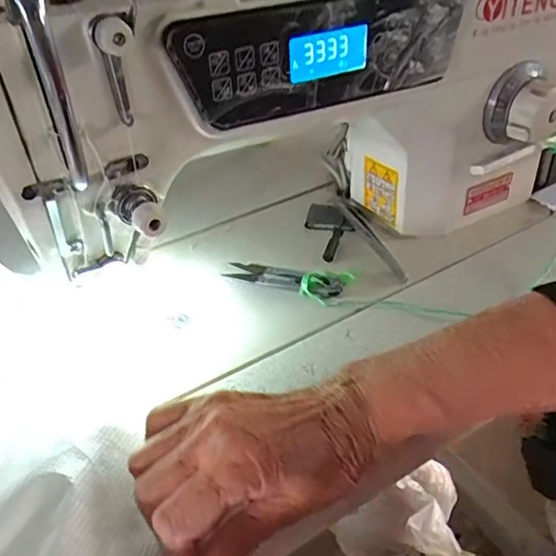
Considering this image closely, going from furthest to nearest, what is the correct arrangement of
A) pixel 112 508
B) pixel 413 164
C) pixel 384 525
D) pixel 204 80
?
pixel 384 525, pixel 413 164, pixel 204 80, pixel 112 508

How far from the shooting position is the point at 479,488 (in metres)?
0.877

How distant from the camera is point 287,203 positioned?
21.16 inches

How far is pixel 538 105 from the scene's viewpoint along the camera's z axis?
403 mm

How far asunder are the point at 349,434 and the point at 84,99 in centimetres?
22.0

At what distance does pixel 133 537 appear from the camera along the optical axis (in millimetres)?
267

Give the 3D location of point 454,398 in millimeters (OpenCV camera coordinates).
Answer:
(93, 63, 294)

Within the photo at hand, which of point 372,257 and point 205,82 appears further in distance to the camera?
point 372,257

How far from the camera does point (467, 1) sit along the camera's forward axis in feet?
1.204

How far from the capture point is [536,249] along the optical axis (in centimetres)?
45.1

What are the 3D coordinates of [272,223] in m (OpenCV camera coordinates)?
(-0.005, -0.050, 0.516)

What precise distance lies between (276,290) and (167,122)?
0.563 feet

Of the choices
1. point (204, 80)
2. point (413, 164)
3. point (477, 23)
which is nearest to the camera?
point (204, 80)

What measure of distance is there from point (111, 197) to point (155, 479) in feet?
0.515

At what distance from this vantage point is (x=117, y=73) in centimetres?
29.0

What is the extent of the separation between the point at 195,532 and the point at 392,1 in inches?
12.40

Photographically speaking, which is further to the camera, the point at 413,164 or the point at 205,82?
the point at 413,164

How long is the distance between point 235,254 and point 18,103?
24.1 cm

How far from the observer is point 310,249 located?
0.486 meters

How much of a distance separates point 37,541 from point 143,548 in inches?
1.88

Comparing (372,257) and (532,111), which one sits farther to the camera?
(372,257)

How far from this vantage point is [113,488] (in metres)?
0.281

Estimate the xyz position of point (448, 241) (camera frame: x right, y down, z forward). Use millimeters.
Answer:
(145, -31, 475)
